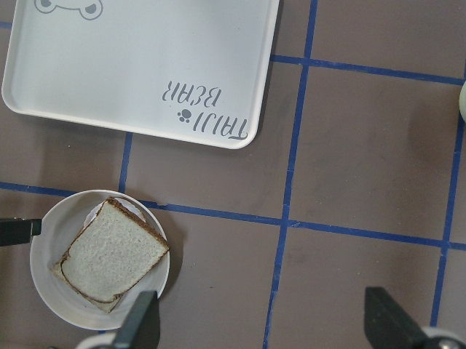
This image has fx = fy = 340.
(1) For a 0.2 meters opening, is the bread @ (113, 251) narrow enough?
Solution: Yes.
